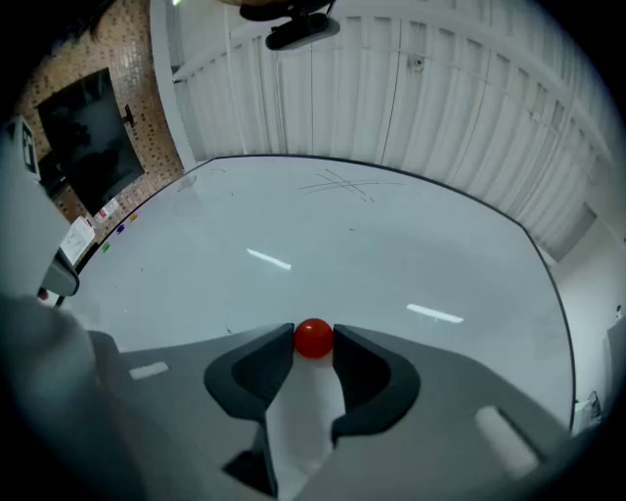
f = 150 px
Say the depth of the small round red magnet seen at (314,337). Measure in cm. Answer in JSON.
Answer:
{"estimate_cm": 9.7}
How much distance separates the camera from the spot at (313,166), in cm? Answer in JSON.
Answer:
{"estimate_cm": 33.6}
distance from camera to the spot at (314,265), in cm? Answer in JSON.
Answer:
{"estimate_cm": 14.3}
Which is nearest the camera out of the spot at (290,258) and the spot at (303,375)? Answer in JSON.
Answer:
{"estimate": "spot at (303,375)"}
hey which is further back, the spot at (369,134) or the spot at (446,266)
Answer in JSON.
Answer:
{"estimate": "spot at (369,134)"}
